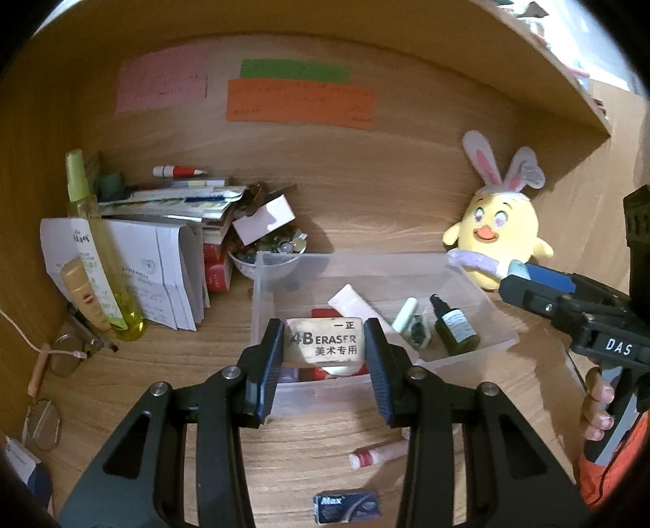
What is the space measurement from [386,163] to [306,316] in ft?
0.844

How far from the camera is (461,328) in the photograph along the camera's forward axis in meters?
0.248

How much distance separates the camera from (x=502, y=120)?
32.8cm

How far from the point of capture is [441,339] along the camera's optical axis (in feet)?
0.898

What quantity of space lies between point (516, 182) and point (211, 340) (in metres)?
0.524

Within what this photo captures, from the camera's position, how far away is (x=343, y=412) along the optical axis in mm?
203

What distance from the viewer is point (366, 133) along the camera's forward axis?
32.9 centimetres

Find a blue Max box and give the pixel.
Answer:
(347, 506)

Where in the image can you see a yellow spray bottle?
[101,252]

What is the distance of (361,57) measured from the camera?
0.849ft

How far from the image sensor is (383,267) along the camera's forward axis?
0.307 m

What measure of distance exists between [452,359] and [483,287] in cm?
25.4

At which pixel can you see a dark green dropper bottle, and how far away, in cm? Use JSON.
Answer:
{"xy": [455, 329], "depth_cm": 25.1}

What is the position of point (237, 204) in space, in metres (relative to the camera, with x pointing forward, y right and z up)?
(0.294, -0.110, 0.073)

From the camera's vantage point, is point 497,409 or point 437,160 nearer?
point 497,409

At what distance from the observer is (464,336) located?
0.788ft

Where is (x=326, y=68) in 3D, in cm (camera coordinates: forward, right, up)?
(26.3, 0.2, 26.3)

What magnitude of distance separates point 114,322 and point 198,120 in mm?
280

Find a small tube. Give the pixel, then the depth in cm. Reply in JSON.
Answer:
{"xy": [378, 453], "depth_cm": 15.7}

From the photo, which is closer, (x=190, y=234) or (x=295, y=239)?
(x=190, y=234)

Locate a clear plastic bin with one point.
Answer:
(479, 293)

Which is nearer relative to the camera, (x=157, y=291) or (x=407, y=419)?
(x=407, y=419)
